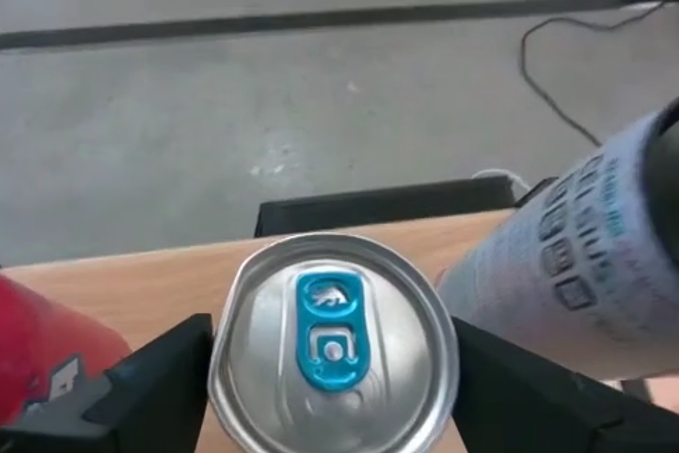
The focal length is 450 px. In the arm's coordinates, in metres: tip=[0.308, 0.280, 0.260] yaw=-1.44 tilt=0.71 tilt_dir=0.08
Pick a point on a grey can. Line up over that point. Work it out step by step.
Grey can: pixel (333, 376)
Spot straight below the gripper: (325, 335)
Offset right in the picture ≈ 0.000 m
Offset up in the picture ≈ -0.011 m
Picture right, in the arm's axes = (cos(yaw), sin(yaw)) = (cos(-1.44), sin(-1.44)) = (0.130, -0.991)
Picture up, in the arm's axes = (-sin(yaw), cos(yaw)) = (0.991, 0.130)
Move = offset right * picture right + offset up * picture up = 0.000 * (0.130, -0.991) + (-0.011) * (0.991, 0.130) = (-0.011, -0.001) m
New position = tip + move = (0.308, 0.280) + (-0.011, -0.001) = (0.297, 0.279) m
Length of the move = sqrt((-0.011)^2 + (-0.001)^2) = 0.011 m
Lined up already (within 0.02 m)? 0.011 < 0.02, so yes
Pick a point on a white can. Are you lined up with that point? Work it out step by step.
White can: pixel (576, 284)
Spot straight below the gripper: (325, 335)
Offset right in the picture ≈ 0.055 m
Offset up in the picture ≈ 0.009 m
Picture right, in the arm's axes = (cos(yaw), sin(yaw)) = (cos(-1.44), sin(-1.44)) = (0.130, -0.991)
Picture up, in the arm's axes = (-sin(yaw), cos(yaw)) = (0.991, 0.130)
Move = offset right * picture right + offset up * picture up = 0.055 * (0.130, -0.991) + 0.009 * (0.991, 0.130) = (0.016, -0.053) m
New position = tip + move = (0.308, 0.280) + (0.016, -0.053) = (0.324, 0.227) m
Length of the move = sqrt(0.016^2 + (-0.053)^2) = 0.055 m
Lined up (within 0.02 m)? 0.055 >= 0.02, so no
